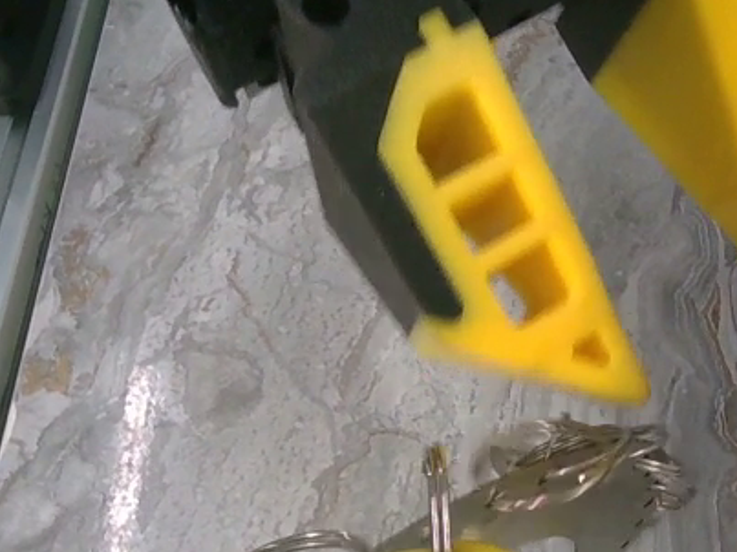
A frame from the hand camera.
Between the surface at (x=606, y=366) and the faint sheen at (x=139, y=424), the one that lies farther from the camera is the faint sheen at (x=139, y=424).
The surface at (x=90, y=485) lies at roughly 24.2 centimetres from the camera.
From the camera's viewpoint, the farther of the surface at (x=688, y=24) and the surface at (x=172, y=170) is the surface at (x=172, y=170).
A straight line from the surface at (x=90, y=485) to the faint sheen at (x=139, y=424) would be 2.5 centimetres long.
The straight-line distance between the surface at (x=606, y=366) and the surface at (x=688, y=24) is 5.9 centimetres.
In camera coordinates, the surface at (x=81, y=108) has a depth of 34.0 centimetres.
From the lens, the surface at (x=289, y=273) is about 28.3 centimetres away.
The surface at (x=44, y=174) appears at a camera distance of 31.6 centimetres.
